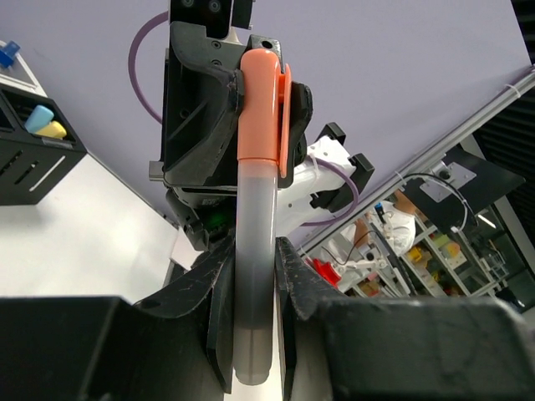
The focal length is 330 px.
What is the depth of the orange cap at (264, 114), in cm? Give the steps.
Actual size ≈ 3.9 cm
Endpoints: (263, 159), (266, 50)
Size in the image = √((266 − 263)² + (159 − 50)²) = 109 px
Distance from the camera = focal length × actual size ÷ size in the image = 330 × 3.9 ÷ 109 = 11.8 cm
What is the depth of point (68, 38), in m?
0.685
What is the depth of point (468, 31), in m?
0.740
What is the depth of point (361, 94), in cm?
78.5
